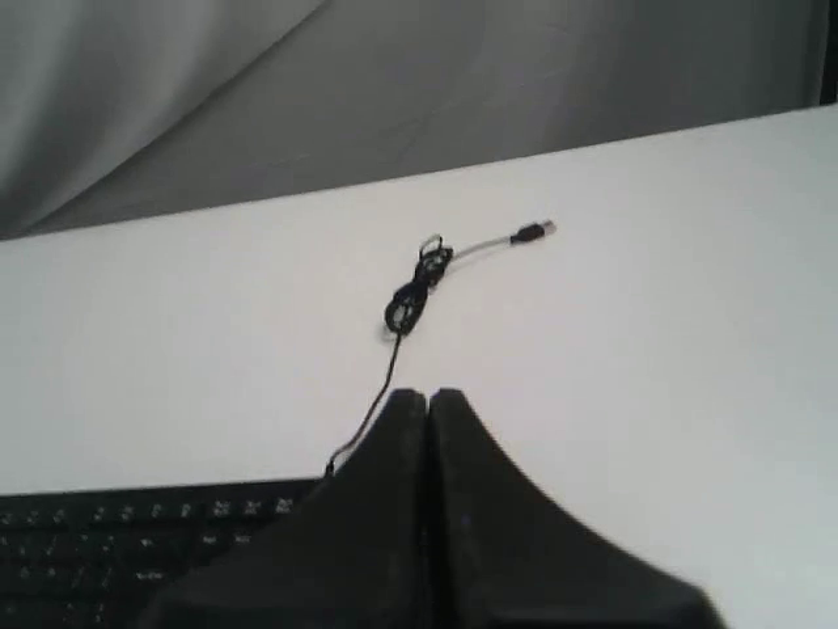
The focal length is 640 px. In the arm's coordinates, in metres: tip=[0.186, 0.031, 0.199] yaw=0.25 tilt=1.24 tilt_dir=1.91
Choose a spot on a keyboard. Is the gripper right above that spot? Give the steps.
Keyboard: pixel (85, 556)
Spot straight below the gripper: below the image
Error right in the image ≈ -0.236 m
Error up in the image ≈ 0.114 m
Image right, in the arm's axes = (cos(yaw), sin(yaw)) = (cos(0.25), sin(0.25)) = (0.969, 0.247)
Image up, in the arm's axes = (-sin(yaw), cos(yaw)) = (-0.247, 0.969)
Move = error right * image right + error up * image up = -0.236 * (0.969, 0.247) + 0.114 * (-0.247, 0.969) = (-0.257, 0.052) m
Target = tip + move = (0.186, 0.031) + (-0.257, 0.052) = (-0.071, 0.083) m
Distance to move = sqrt((-0.257)^2 + 0.052^2) = 0.262 m
Lined up (within 0.02 m)? 0.262 >= 0.02, so no
